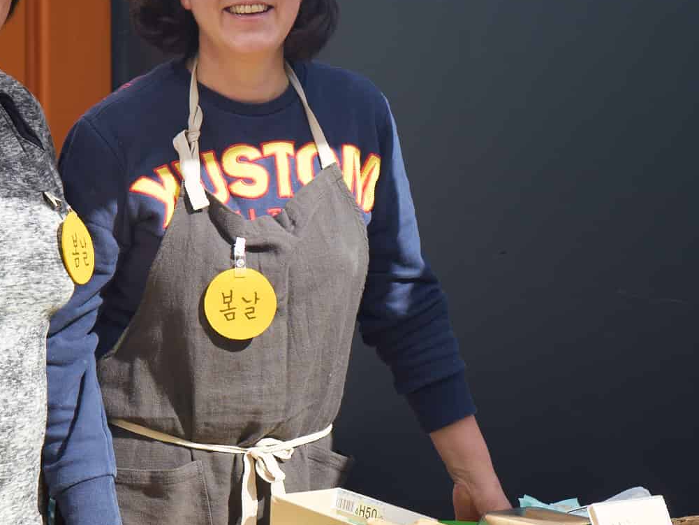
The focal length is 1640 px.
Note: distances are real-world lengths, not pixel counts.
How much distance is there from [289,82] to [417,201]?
1.51m

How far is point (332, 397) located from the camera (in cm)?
208

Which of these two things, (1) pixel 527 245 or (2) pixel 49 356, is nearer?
(2) pixel 49 356

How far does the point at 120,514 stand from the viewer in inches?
78.2

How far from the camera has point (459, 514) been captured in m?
2.14

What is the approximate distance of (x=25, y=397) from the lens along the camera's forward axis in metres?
1.77

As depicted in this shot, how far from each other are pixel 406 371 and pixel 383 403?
4.91 feet

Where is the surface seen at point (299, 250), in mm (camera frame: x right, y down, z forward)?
(-62, -15, 1997)

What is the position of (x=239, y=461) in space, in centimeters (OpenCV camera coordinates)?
(-13, 24, 199)

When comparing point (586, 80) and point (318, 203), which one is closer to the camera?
point (318, 203)

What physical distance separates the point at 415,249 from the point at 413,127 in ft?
4.68

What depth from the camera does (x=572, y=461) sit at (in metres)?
3.18

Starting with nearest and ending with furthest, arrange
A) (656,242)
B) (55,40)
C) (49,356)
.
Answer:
1. (49,356)
2. (656,242)
3. (55,40)

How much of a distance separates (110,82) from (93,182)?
265 cm

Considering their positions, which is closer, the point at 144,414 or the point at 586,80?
the point at 144,414

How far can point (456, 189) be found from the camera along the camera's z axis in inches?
136

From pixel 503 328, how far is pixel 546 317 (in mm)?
125

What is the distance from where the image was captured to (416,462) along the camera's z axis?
11.8 ft

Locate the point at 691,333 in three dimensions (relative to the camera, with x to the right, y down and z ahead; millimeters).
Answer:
(604, 125, 2951)

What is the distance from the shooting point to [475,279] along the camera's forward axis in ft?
11.2

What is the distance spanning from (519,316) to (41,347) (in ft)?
5.37

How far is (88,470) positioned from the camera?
1.90 m

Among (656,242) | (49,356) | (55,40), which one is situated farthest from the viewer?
(55,40)
